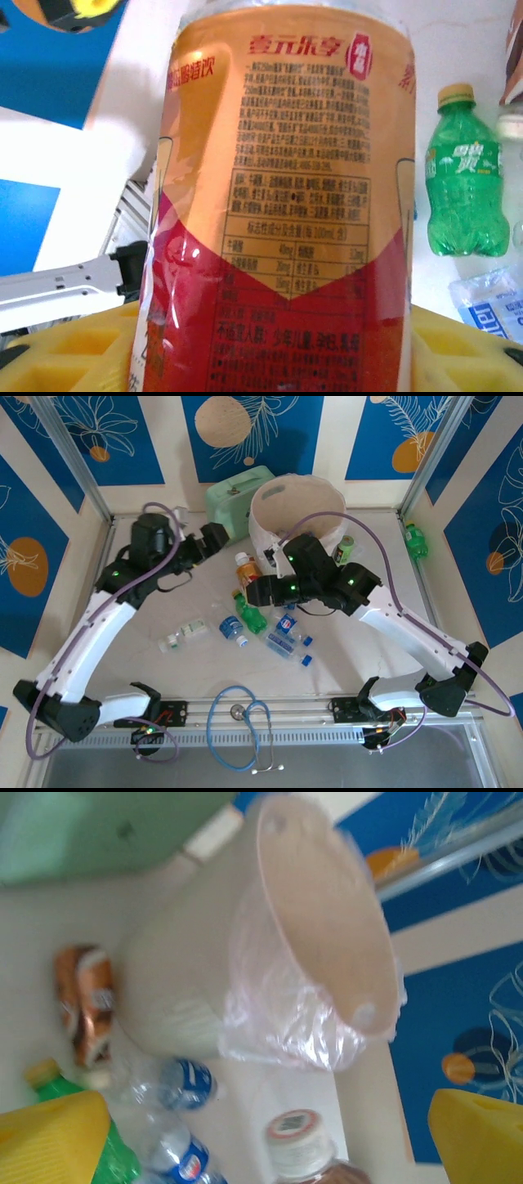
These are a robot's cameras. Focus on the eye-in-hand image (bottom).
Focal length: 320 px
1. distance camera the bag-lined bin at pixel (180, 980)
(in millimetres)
315 millimetres
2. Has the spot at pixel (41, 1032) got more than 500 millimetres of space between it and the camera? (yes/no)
no
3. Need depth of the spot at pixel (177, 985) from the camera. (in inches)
12.6 inches
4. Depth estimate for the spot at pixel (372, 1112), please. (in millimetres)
775 millimetres
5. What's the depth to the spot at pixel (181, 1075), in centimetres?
41.0 centimetres
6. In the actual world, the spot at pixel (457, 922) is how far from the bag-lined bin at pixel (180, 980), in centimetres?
66.6 centimetres
